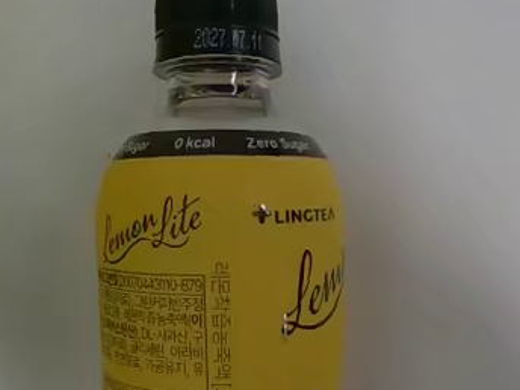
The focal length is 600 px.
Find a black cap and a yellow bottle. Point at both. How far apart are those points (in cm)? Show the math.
Black cap: pixel (192, 11), depth: about 13.7 cm
Yellow bottle: pixel (219, 263), depth: about 12.5 cm
Offset in the image plane: about 5.9 cm
Depth offset = 13.7 - 12.5 = 1.2 cm
Distance = sqrt(offset in the image plane^2 + depth offset^2) = sqrt(5.9^2 + 1.2^2) = 6.0 cm
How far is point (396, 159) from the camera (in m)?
0.178
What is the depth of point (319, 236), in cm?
13.4
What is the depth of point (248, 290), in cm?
12.6
